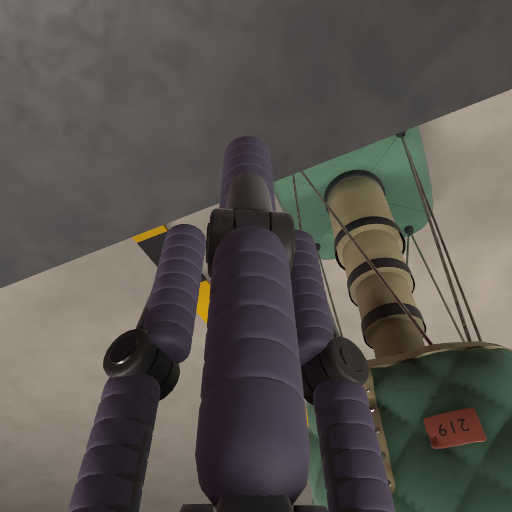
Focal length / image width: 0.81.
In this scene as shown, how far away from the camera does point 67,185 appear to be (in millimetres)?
414

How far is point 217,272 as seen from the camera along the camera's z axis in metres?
0.069

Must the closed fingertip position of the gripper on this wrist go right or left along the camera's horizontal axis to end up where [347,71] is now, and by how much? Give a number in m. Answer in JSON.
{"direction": "right", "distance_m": 0.078}

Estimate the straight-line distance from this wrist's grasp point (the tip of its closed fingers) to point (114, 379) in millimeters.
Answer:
55

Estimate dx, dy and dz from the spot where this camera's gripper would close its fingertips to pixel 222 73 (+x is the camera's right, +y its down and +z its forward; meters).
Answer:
(-0.023, -0.143, 0.211)

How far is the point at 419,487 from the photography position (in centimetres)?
50.9

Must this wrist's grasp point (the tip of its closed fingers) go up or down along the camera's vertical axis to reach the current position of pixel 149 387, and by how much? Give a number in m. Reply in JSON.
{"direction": "down", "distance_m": 0.037}

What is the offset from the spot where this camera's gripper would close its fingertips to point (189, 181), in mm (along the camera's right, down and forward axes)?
(-61, -67, 280)

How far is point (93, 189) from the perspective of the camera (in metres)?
0.418

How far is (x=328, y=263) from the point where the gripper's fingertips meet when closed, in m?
1.598

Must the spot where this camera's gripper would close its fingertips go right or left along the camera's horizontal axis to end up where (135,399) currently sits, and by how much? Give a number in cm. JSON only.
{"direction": "left", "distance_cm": 2.4}

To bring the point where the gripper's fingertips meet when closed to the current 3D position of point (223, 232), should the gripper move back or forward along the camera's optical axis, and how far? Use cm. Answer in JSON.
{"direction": "back", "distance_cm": 5.4}

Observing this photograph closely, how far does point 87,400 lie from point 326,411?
2678mm

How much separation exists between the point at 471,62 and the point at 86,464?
378 millimetres

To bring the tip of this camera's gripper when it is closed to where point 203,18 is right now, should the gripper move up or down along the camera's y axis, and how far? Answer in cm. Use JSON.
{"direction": "up", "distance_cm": 17.2}

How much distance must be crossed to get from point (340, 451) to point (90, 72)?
0.349m

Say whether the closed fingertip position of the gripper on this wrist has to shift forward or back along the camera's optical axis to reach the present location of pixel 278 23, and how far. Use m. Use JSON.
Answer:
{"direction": "forward", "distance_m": 0.186}

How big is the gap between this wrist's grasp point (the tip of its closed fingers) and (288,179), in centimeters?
109.7

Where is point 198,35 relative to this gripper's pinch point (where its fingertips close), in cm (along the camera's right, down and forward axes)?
(-4.0, -16.3, 19.1)

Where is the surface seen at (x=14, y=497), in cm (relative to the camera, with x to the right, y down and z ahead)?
(-204.6, 204.6, 356.5)
